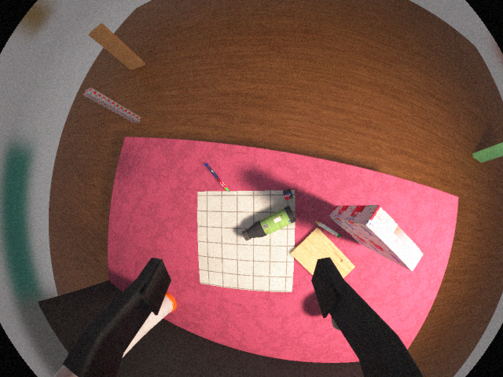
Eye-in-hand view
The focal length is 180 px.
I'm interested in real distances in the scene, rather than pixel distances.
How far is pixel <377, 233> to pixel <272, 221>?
27 cm.
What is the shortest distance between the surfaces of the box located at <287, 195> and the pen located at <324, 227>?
9 cm.
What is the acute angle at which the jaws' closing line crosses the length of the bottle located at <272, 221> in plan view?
25°.
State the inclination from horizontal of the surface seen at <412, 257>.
0°.
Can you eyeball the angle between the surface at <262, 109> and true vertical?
90°.
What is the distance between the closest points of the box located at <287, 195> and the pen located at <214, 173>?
15 cm.
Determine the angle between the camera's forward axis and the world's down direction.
12°.
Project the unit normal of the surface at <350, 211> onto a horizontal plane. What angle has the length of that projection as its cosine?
0°.
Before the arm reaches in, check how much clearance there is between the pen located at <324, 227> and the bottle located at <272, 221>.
5 cm.
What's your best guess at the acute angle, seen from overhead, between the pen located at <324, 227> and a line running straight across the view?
32°.
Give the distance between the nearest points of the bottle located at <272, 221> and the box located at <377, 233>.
9 cm.
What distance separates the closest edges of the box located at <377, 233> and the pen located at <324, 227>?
2 cm.
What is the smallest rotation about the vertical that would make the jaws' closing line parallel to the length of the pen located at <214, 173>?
50°.
